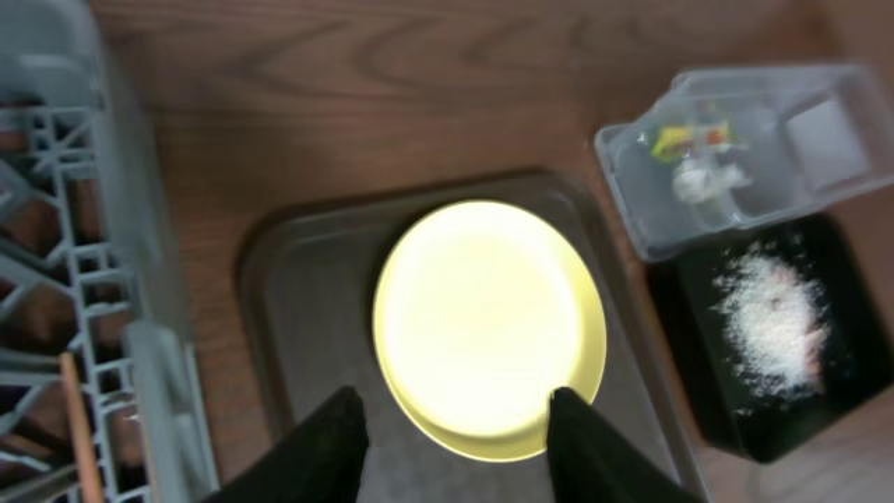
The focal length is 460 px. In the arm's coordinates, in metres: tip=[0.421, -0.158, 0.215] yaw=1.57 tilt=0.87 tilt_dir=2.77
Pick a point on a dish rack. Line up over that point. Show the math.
Dish rack: at (76, 118)
Going straight down, the gripper lands at: (313, 409)
Offset right in the picture ≈ -0.155 m
Offset up in the picture ≈ 0.162 m
Picture right, in the arm's axes = (cos(yaw), sin(yaw)) = (cos(1.57), sin(1.57)) = (0.001, 1.000)
Picture up, in the arm's axes = (-sin(yaw), cos(yaw)) = (-1.000, 0.001)
Move = offset right * picture right + offset up * picture up = -0.155 * (0.001, 1.000) + 0.162 * (-1.000, 0.001) = (-0.162, -0.155) m
New position = tip + move = (0.421, -0.158) + (-0.162, -0.155) = (0.259, -0.313) m
Length of the move = sqrt((-0.162)^2 + (-0.155)^2) = 0.224 m
Lined up before the move (within 0.02 m)? 0.224 >= 0.02, so no
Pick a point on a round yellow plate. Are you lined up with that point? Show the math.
Round yellow plate: at (489, 320)
Going straight down, the gripper lands at: (313, 409)
Offset right in the picture ≈ 0.123 m
Offset up in the picture ≈ 0.065 m
Picture right, in the arm's axes = (cos(yaw), sin(yaw)) = (cos(1.57), sin(1.57)) = (0.001, 1.000)
Picture up, in the arm's axes = (-sin(yaw), cos(yaw)) = (-1.000, 0.001)
Move = offset right * picture right + offset up * picture up = 0.123 * (0.001, 1.000) + 0.065 * (-1.000, 0.001) = (-0.065, 0.123) m
New position = tip + move = (0.421, -0.158) + (-0.065, 0.123) = (0.356, -0.035) m
Length of the move = sqrt((-0.065)^2 + 0.123^2) = 0.139 m
Lined up (within 0.02 m)? 0.139 >= 0.02, so no
